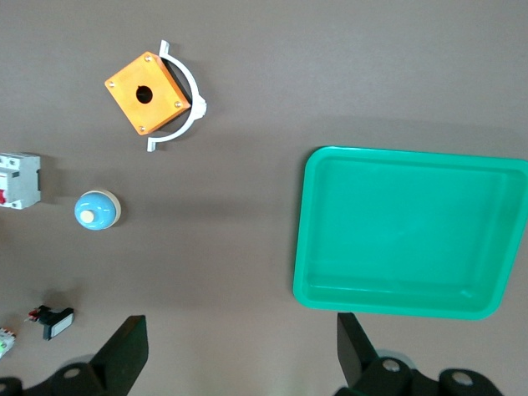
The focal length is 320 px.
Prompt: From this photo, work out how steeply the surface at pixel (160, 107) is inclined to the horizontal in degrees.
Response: 3

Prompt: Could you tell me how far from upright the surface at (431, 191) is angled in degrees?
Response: 90

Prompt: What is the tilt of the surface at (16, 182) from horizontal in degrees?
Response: 89

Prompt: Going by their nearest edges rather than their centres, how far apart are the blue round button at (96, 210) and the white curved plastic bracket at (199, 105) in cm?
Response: 10

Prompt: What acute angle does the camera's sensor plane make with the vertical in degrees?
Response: 74

